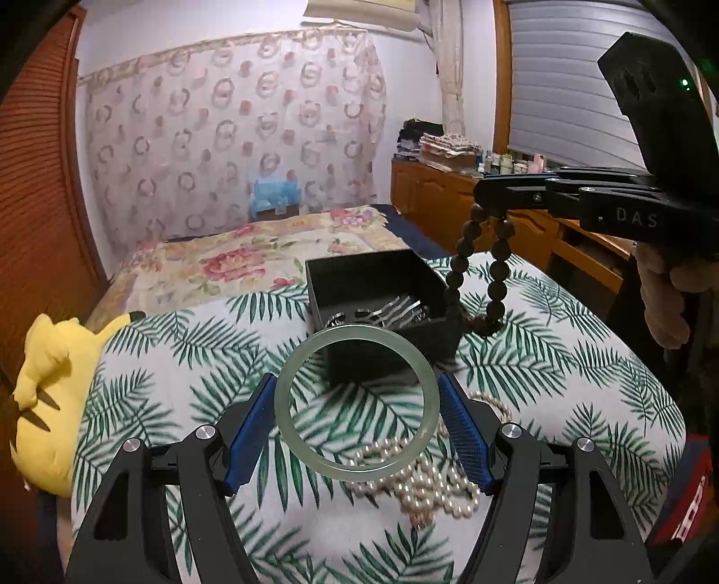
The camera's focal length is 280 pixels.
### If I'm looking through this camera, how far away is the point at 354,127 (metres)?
1.79 m.

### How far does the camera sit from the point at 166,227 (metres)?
1.63 m.

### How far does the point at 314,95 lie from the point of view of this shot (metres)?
1.56 m.

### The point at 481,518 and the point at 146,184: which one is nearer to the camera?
The point at 481,518.

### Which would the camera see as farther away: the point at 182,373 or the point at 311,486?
The point at 182,373.

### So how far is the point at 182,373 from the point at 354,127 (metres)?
2.12 m.

